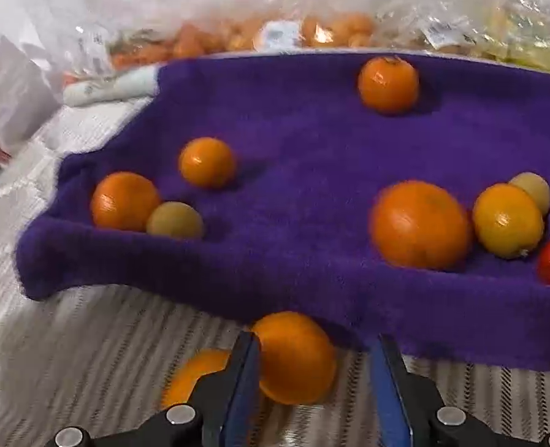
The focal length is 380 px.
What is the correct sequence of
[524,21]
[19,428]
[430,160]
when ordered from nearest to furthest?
[19,428]
[430,160]
[524,21]

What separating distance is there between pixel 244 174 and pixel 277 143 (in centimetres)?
3.6

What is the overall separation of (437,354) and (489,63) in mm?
222

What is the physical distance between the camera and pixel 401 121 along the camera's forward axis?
247mm

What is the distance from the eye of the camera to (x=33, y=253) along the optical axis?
19.2 cm

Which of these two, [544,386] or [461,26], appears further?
[461,26]

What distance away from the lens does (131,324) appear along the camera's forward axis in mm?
178

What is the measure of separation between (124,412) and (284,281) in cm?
9.5

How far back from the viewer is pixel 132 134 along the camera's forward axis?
250 mm

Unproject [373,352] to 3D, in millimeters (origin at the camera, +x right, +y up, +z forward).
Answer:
(29, -39, 106)

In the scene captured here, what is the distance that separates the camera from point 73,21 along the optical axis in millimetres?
334

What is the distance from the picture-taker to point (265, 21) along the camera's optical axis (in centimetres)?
37.1

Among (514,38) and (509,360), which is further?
(514,38)

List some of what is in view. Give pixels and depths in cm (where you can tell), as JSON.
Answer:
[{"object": "purple towel", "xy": [309, 126], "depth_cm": 26.0}, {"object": "stray orange", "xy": [303, 359], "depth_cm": 12.2}, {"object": "striped bed", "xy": [2, 384]}]

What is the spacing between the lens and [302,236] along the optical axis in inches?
7.46

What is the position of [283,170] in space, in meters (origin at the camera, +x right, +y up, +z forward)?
(0.005, 0.033, 0.231)

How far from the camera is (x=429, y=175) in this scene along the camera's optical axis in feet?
0.669

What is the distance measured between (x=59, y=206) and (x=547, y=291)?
0.248 meters
